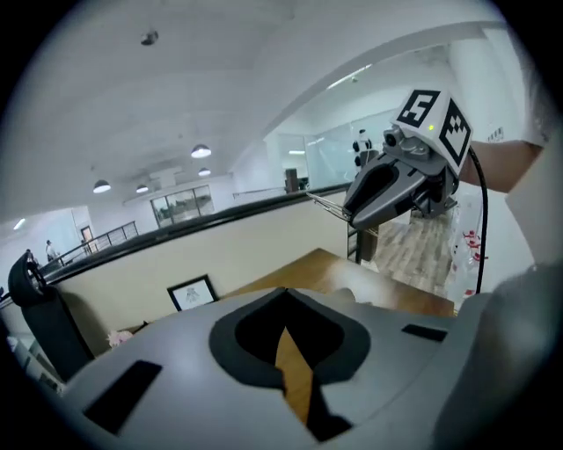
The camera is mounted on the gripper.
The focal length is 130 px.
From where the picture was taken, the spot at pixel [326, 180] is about 382.6 cm away.
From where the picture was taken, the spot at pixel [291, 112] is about 175.3 cm away.
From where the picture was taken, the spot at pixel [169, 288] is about 33.9 cm away.
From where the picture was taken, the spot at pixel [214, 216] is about 44.1 cm away.
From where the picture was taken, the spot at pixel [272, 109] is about 185.5 cm away.
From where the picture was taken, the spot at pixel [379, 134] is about 215.5 cm away.
